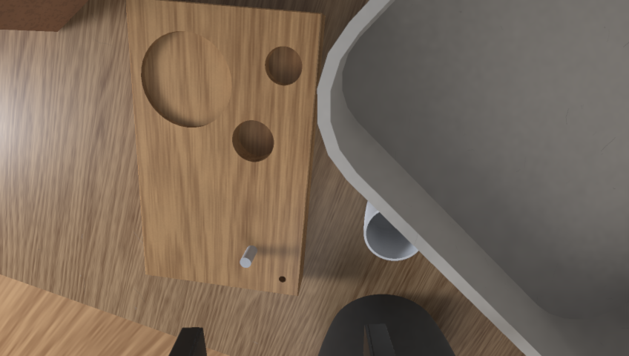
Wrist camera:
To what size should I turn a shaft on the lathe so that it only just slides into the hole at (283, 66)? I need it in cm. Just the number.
1.8

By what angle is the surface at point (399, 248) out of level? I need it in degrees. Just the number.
88

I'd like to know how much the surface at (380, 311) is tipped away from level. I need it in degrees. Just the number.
81

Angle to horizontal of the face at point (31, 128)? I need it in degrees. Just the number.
0

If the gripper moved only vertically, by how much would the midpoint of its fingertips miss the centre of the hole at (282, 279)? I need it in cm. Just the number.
3.6

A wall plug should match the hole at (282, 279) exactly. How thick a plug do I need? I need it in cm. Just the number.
0.4

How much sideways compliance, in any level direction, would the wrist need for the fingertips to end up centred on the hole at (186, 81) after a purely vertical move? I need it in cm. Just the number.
10.1

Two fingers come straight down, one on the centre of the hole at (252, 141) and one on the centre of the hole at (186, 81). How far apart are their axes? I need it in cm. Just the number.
4.4

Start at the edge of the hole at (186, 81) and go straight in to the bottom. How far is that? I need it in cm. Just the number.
0.4

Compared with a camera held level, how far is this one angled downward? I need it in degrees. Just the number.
70

